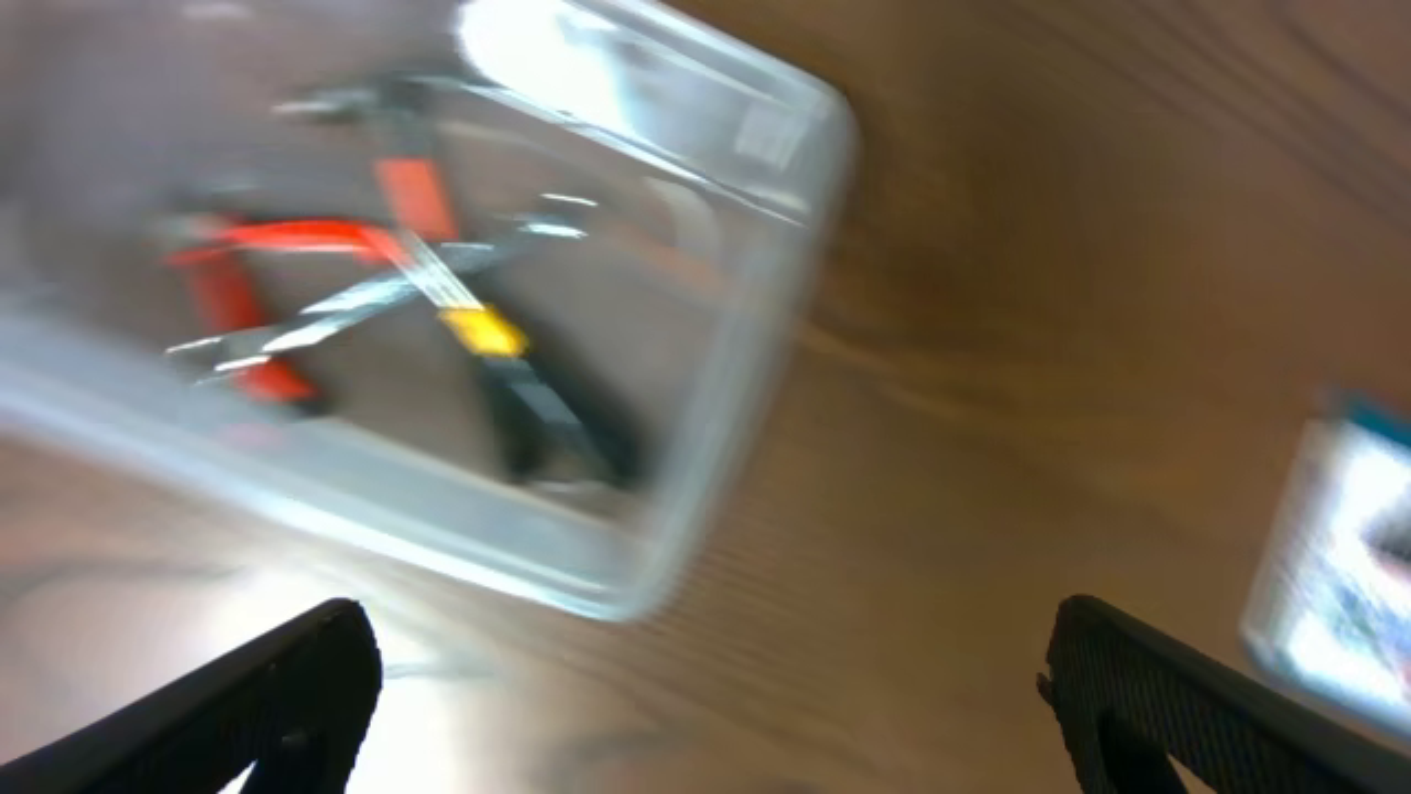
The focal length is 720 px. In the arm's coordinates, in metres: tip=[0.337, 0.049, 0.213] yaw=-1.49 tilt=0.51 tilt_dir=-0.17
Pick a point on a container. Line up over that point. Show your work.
Container: at (620, 109)
Spot straight below the gripper: (629, 505)
Gap right in the picture ~ -0.007 m
Gap up in the picture ~ 0.177 m
Picture right, in the arm's axes = (cos(yaw), sin(yaw)) = (cos(-1.49), sin(-1.49)) = (0.081, -0.997)
Picture up, in the arm's axes = (-sin(yaw), cos(yaw)) = (0.997, 0.081)
Move = gap right * picture right + gap up * picture up = -0.007 * (0.081, -0.997) + 0.177 * (0.997, 0.081) = (0.176, 0.021) m
Target = tip + move = (0.337, 0.049) + (0.176, 0.021) = (0.513, 0.070) m
Length of the move = sqrt(0.176**2 + 0.021**2) = 0.177 m
Lined up before moving (within 0.02 m)? 0.177 >= 0.02, so no
